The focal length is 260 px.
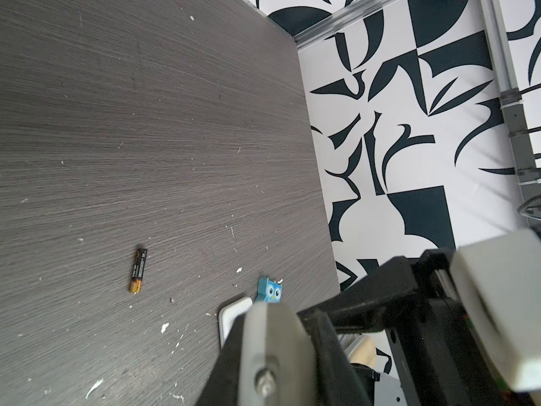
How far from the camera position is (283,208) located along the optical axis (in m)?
0.56

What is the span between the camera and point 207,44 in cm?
43.2

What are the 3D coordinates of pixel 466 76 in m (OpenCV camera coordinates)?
(0.453, -0.274, 0.573)

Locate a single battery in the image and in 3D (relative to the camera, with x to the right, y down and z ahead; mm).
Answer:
(138, 270), at (-141, 67, 296)

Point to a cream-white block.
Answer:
[232, 317]

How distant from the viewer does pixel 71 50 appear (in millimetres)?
270

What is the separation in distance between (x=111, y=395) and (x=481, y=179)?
0.74 metres

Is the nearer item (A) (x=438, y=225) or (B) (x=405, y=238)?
(A) (x=438, y=225)

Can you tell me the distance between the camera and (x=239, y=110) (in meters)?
0.48

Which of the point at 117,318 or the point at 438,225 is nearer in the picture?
the point at 117,318

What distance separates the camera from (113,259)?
0.28 metres

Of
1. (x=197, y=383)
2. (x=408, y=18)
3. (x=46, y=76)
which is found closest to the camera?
(x=46, y=76)

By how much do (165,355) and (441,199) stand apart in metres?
0.65

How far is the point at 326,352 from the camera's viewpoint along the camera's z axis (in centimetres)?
7.3

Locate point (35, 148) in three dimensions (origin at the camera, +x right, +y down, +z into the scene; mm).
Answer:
(-210, -46, 240)

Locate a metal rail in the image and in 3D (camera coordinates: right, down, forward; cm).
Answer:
(504, 78), at (49.6, -24.7, 52.1)

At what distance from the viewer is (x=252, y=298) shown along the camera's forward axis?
45.1cm

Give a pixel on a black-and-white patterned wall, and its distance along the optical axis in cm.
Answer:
(402, 119), 65.9 cm

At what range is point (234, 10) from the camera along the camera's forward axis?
19.91 inches

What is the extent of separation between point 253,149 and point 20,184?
0.34 meters

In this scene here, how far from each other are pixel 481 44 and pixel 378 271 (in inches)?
26.90
